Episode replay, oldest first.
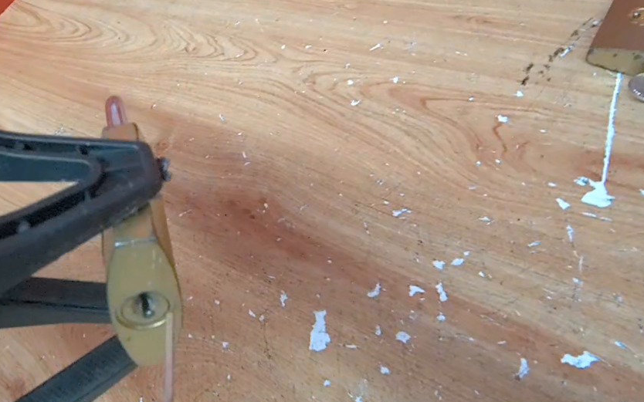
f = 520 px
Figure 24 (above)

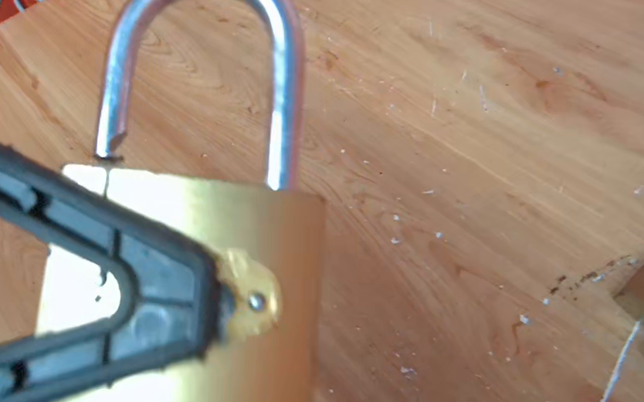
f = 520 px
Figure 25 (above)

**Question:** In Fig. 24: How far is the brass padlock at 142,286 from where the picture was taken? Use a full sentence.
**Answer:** The camera is separated from the brass padlock at 142,286 by 11.3 cm.

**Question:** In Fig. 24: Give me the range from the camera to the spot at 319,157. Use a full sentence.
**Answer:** In camera coordinates, the spot at 319,157 has a depth of 32.8 cm.

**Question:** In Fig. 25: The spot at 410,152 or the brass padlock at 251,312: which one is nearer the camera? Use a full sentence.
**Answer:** In the comparison between the spot at 410,152 and the brass padlock at 251,312, the closer to the camera is the brass padlock at 251,312.

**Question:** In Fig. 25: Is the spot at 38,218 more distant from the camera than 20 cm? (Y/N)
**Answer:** N

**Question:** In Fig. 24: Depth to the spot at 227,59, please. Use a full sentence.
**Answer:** Looking through the camera, the spot at 227,59 is about 39.3 cm away.

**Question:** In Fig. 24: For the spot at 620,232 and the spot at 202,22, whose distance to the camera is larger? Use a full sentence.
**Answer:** Between the spot at 620,232 and the spot at 202,22, the one lying at greater depth is the spot at 202,22.

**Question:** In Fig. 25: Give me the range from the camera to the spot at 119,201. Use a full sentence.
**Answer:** From where the picture was taken, the spot at 119,201 is about 8.4 cm away.

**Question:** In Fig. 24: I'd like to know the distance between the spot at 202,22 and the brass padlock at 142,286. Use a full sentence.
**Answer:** The estimated distance from the brass padlock at 142,286 to the spot at 202,22 is 35.5 cm.

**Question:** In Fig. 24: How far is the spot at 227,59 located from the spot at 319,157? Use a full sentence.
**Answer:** As the crow flies, the spot at 227,59 to the spot at 319,157 is 12.2 cm.

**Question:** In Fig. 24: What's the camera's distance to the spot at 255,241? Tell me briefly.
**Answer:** The spot at 255,241 is at a depth of 30.2 cm.

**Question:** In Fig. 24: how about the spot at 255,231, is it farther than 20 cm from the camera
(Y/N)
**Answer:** Y

